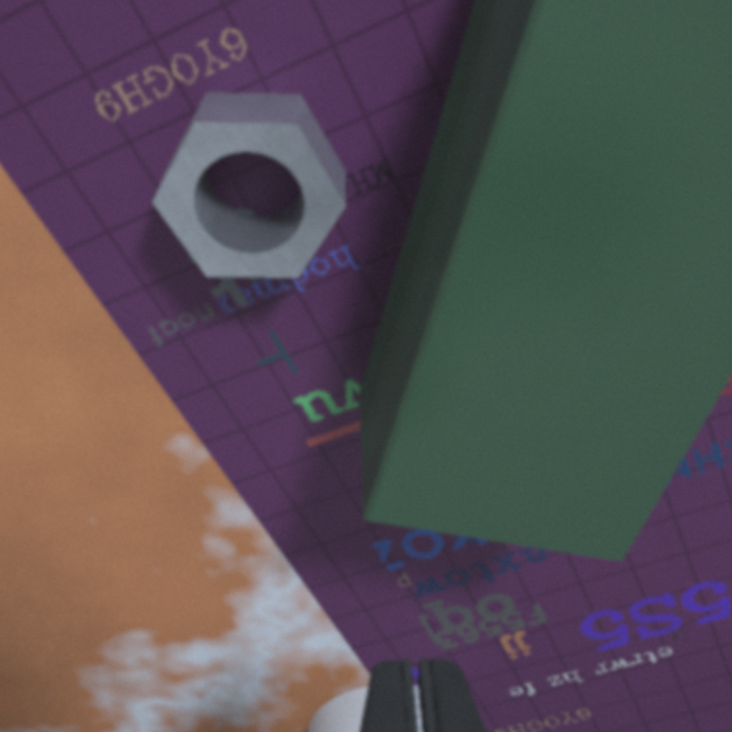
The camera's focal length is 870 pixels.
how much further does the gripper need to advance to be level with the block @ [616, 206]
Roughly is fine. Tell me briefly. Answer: About 28mm along the axis.
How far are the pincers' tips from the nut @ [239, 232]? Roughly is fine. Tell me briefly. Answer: Looks like 72mm.
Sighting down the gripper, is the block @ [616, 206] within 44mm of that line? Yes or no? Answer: no
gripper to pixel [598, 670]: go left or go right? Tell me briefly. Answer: right
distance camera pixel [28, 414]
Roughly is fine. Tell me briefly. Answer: 174mm from the camera.
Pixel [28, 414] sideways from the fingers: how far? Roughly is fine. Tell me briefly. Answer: I'd say 72mm to the left.
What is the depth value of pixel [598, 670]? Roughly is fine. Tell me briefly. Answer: 220mm from the camera.
